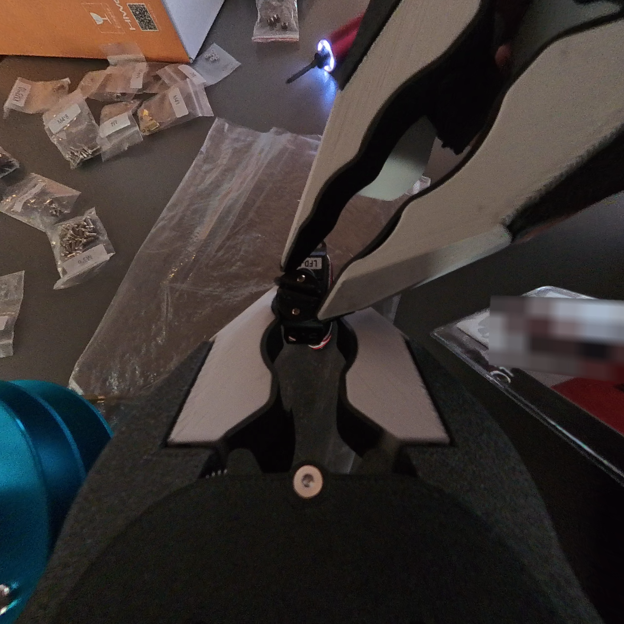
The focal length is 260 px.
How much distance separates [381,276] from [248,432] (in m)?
0.058

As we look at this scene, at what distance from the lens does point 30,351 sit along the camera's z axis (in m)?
0.171

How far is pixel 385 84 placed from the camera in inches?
3.02

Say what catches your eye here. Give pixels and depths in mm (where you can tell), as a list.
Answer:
- orange box (84, 27): 222 mm
- small black servo (299, 300): 106 mm
- clear plastic bag (202, 236)

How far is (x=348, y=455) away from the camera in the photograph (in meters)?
0.135

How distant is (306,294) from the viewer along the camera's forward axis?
0.106 metres

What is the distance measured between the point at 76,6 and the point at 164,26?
7.2 centimetres

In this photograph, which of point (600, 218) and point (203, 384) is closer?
point (203, 384)

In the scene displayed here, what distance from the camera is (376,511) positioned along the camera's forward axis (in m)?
0.047

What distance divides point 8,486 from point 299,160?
8.41 inches

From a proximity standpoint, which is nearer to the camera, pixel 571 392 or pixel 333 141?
pixel 333 141

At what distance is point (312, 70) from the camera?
0.216 m

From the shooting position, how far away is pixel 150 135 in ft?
0.702

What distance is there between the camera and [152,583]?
0.040m

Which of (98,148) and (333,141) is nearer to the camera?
(333,141)

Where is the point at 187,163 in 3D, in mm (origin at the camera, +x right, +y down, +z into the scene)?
(-96, -114, 202)

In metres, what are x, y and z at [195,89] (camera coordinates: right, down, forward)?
(-0.097, -0.185, 0.219)

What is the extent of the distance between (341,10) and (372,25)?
0.788 ft
